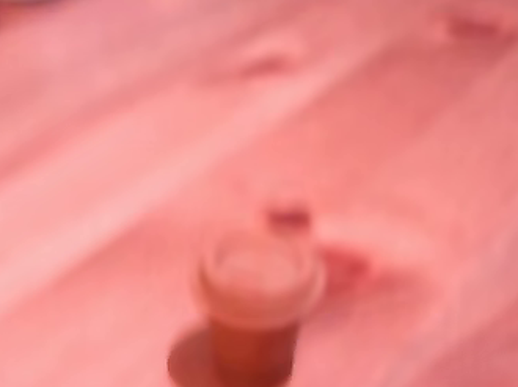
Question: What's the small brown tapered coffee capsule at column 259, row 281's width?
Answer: approximately 23mm

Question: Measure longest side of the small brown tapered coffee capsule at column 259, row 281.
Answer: approximately 39mm

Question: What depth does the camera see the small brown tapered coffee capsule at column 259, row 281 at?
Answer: approximately 160mm

